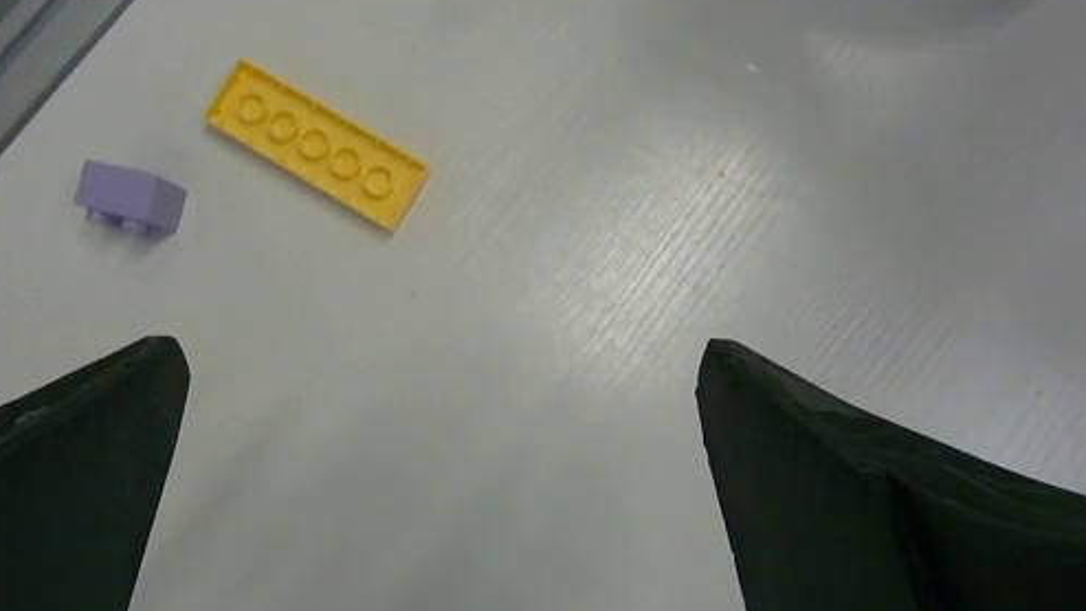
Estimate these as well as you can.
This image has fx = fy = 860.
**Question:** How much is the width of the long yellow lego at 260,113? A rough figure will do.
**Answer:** I'd put it at 3 centimeters.

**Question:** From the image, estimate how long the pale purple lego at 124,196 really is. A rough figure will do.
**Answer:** 4 centimeters or so.

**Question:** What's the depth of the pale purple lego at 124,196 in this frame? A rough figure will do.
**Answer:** 34 centimeters or so.

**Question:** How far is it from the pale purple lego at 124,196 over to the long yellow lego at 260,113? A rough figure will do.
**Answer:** Close to 7 centimeters.

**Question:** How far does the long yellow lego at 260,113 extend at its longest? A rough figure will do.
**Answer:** Probably 10 centimeters.

